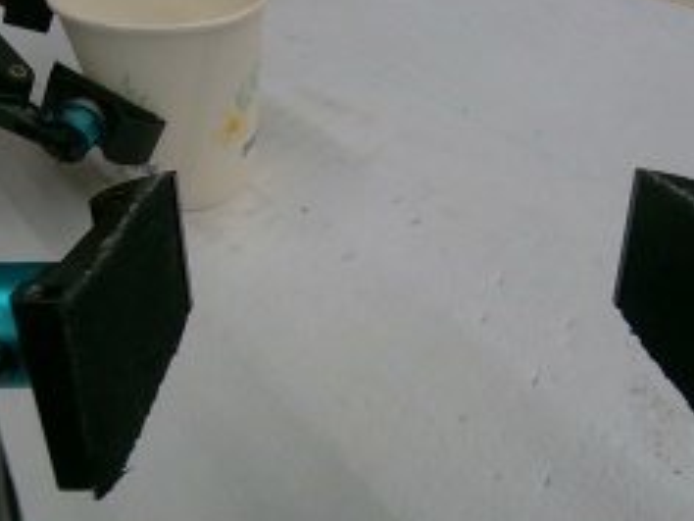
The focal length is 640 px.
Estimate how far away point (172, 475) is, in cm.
17.6
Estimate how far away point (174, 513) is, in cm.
16.8
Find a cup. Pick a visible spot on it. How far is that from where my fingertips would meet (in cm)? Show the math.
Where the fingertips would meet: at (403, 283), depth ~ 11.2 cm
Cup: at (160, 7), depth ~ 25.1 cm
Forward = object depth - fingertip depth = 25.1 - 11.2 = 13.9 cm
Right of the fingertips ~ -8.5 cm
Down from the fingertips ~ -10.1 cm
Distance = sqrt(forward**2 + right**2 + down**2) = sqrt(13.9**2 + (-8.5)**2 + (-10.1)**2) = 19.2 cm
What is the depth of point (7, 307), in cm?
7.9
